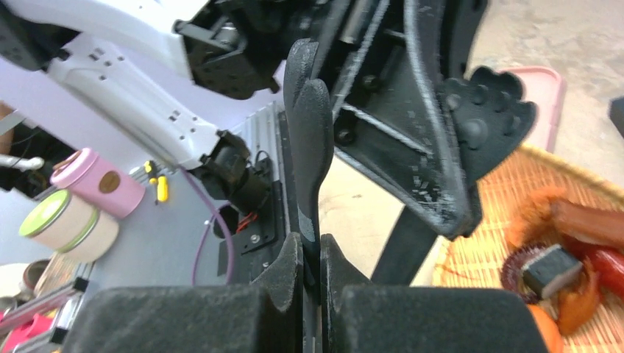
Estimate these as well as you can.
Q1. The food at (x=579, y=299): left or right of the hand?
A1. Easy: right.

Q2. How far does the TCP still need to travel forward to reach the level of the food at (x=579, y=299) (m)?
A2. 0.021 m.

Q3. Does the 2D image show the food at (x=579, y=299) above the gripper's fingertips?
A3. No.

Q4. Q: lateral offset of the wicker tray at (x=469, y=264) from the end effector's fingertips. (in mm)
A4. 156 mm to the right, approximately.

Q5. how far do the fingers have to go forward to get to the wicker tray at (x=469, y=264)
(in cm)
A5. It's 7.7 cm.

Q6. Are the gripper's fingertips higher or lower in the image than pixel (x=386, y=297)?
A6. The gripper's fingertips are higher in the image.

